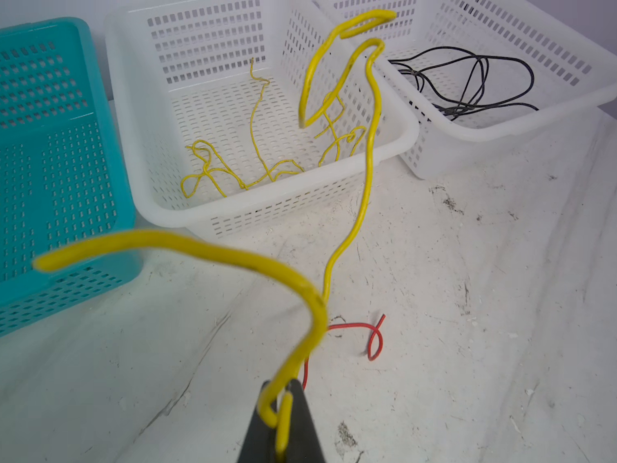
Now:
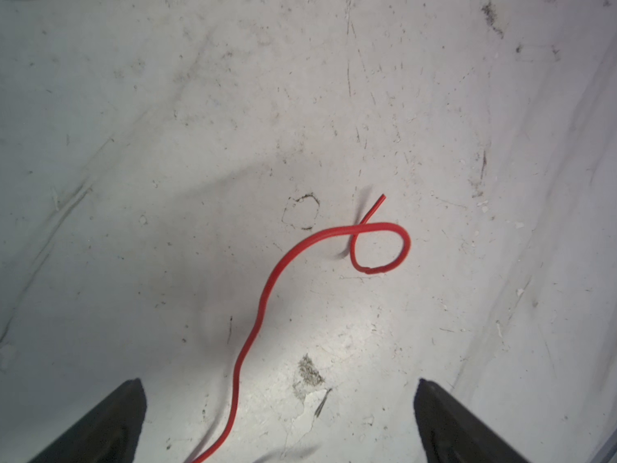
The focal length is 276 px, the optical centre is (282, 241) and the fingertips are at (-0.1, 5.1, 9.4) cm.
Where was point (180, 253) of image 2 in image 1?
[267, 349]
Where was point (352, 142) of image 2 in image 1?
[363, 285]
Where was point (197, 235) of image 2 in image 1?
[276, 339]
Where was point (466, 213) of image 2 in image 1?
[457, 327]
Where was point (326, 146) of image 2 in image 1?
[347, 289]
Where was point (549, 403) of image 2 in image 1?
out of view
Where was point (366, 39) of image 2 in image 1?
[366, 231]
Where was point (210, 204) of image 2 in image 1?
[283, 322]
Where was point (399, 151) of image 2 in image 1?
[397, 288]
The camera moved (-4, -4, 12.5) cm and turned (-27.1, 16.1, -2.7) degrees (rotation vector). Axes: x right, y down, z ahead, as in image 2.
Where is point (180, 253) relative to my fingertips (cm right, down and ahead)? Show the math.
Match in image 1: (267, 349)
Lens distortion: small, but non-square pixels can throw off triangulation
Estimated depth: about 13.9 cm
Right of the camera = (x - centre x) * depth / focal length = (180 - 282) * 13.9 / 276 = -5.1 cm
Down from the camera = (y - centre y) * depth / focal length = (253 - 241) * 13.9 / 276 = 0.6 cm
Offset = (right, down, depth) - fingertips = (-5.1, 0.6, 13.9) - (-0.1, 5.1, 9.4) = (-5.0, -4.5, 4.5) cm
Between the fingers? no
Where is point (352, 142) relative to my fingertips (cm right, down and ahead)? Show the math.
Match in image 1: (363, 285)
Lens distortion: small
With the camera's turn undone = (363, 285) rotated by (27.1, -16.1, 2.7) degrees = (284, 153)
Shift in x = 284 - 352 = -68 px
Pixels from centre = 284 - 282 = 2 px
Depth = (focal length * move right - pixels from centre * move ahead) / shift = (276 * (-4) - 2 * 12.5) / (-68) = (-1104 - 25) / (-68) = -1129 / (-68) = 16.6 cm
Right of the camera: about 4.2 cm
Down from the camera: about -5.5 cm
Offset = (right, down, depth) - fingertips = (4.2, -5.5, 16.6) - (-0.1, 5.1, 9.4) = (4.3, -10.6, 7.2) cm
Between the fingers? no
